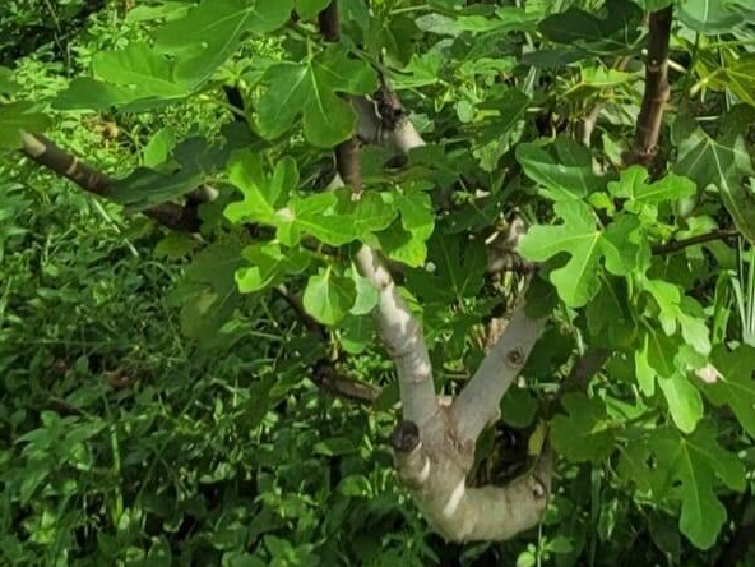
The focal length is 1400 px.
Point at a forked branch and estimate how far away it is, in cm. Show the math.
Location: (457, 422)
Endpoints: (365, 245), (499, 540)
Apparent span = √((499 − 365)² + (540 − 245)²) = 324 px
True span ≈ 42.1 cm
Distance from the camera = focal length × true span ÷ apparent span = 1400 × 42.1 ÷ 324 = 181.9 cm
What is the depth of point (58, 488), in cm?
238.4
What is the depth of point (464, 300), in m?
1.910
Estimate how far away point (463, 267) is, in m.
1.869
